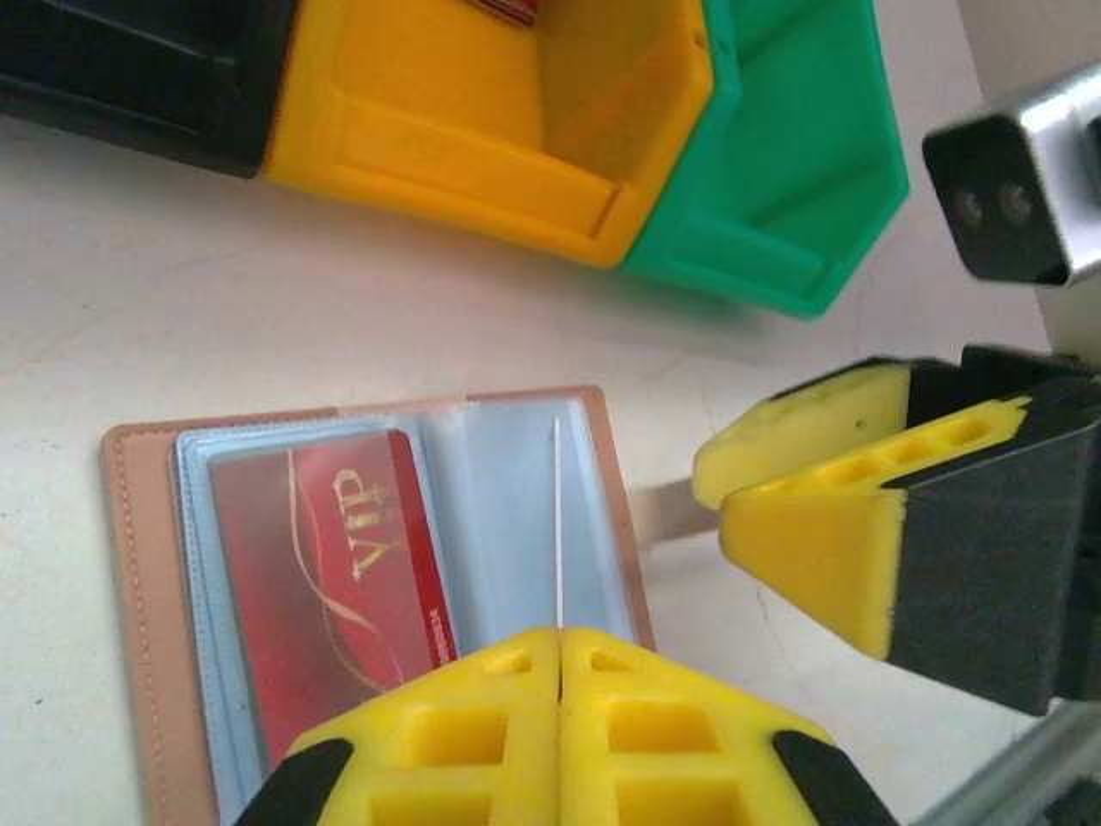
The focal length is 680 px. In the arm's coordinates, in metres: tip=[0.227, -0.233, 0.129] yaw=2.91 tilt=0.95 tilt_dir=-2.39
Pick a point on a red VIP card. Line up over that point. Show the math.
Red VIP card: at (336, 585)
Where the gripper would land: (320, 644)
Error right in the image ~ 0.004 m
Error up in the image ~ 0.015 m
Image right, in the arm's axes = (cos(yaw), sin(yaw)) = (cos(2.91), sin(2.91)) = (-0.973, 0.230)
Image up, in the arm's axes = (-sin(yaw), cos(yaw)) = (-0.230, -0.973)
Move = error right * image right + error up * image up = 0.004 * (-0.973, 0.230) + 0.015 * (-0.230, -0.973) = (-0.007, -0.014) m
Target = tip + move = (0.227, -0.233) + (-0.007, -0.014) = (0.220, -0.247) m
Distance to move = sqrt((-0.007)**2 + (-0.014)**2) = 0.016 m
Already lined up (within 0.02 m)? 0.016 < 0.02, so yes
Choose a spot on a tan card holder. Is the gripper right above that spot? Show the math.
Tan card holder: at (138, 568)
Where the gripper would land: (320, 644)
Error right in the image ~ -0.042 m
Error up in the image ~ 0.019 m
Image right, in the arm's axes = (cos(yaw), sin(yaw)) = (cos(2.91), sin(2.91)) = (-0.973, 0.230)
Image up, in the arm's axes = (-sin(yaw), cos(yaw)) = (-0.230, -0.973)
Move = error right * image right + error up * image up = -0.042 * (-0.973, 0.230) + 0.019 * (-0.230, -0.973) = (0.036, -0.028) m
Target = tip + move = (0.227, -0.233) + (0.036, -0.028) = (0.263, -0.261) m
Distance to move = sqrt(0.036**2 + (-0.028)**2) = 0.046 m
Lined up (within 0.02 m)? 0.046 >= 0.02, so no
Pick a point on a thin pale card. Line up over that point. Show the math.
Thin pale card: at (559, 517)
Where the gripper would land: (320, 644)
Error right in the image ~ 0.075 m
Error up in the image ~ 0.038 m
Image right, in the arm's axes = (cos(yaw), sin(yaw)) = (cos(2.91), sin(2.91)) = (-0.973, 0.230)
Image up, in the arm's axes = (-sin(yaw), cos(yaw)) = (-0.230, -0.973)
Move = error right * image right + error up * image up = 0.075 * (-0.973, 0.230) + 0.038 * (-0.230, -0.973) = (-0.082, -0.020) m
Target = tip + move = (0.227, -0.233) + (-0.082, -0.020) = (0.145, -0.253) m
Distance to move = sqrt((-0.082)**2 + (-0.020)**2) = 0.084 m
Already lined up (within 0.02 m)? 0.084 >= 0.02, so no
